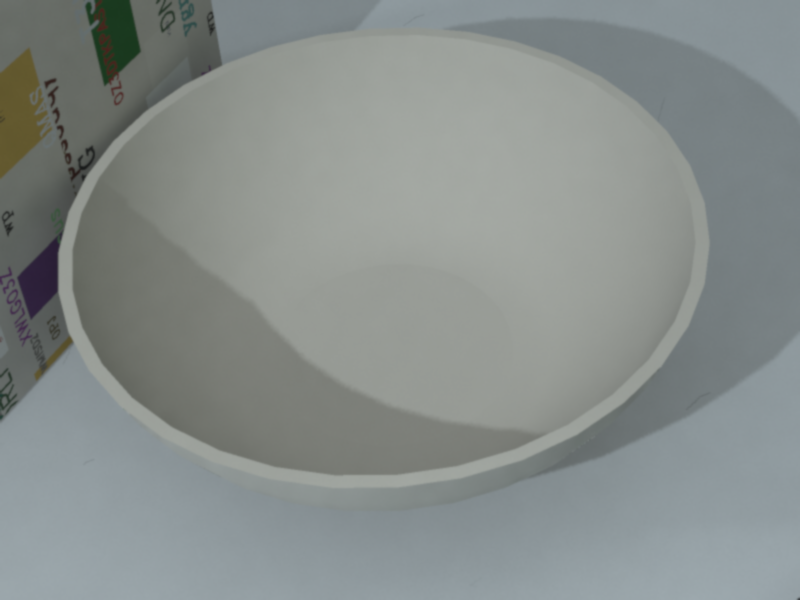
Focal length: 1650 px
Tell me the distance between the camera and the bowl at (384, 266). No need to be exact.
16in
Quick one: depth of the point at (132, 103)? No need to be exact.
16in
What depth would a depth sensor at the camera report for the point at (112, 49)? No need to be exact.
15in
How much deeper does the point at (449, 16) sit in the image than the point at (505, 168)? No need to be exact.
3in
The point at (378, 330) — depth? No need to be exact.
16in
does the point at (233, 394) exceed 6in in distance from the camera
yes
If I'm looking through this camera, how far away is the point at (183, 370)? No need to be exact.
15in
